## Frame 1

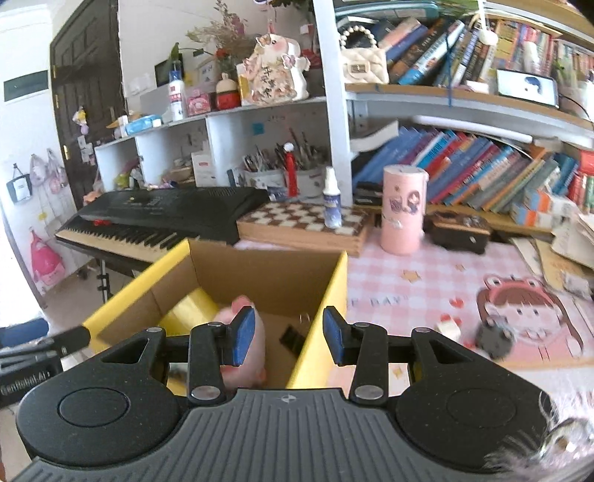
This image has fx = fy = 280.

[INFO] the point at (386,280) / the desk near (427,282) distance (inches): 2.9
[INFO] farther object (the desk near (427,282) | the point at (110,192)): point at (110,192)
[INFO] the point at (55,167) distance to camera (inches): 65.6
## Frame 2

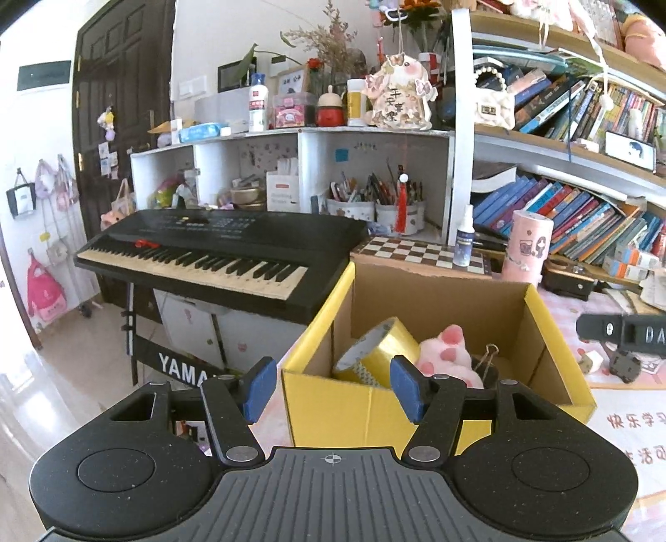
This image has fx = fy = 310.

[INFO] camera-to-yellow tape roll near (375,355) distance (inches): 11.3
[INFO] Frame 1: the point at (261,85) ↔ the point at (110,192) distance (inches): 36.2
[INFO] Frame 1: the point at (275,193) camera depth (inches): 32.5
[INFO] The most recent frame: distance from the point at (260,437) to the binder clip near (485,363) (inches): 10.9
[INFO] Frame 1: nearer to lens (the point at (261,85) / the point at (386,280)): point at (386,280)
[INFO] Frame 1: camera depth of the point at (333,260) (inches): 12.7
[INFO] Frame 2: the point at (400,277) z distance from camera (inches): 15.0
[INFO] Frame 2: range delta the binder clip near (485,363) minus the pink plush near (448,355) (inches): 2.2
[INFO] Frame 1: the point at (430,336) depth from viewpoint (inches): 3.1
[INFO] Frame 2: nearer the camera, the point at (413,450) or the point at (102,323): point at (413,450)
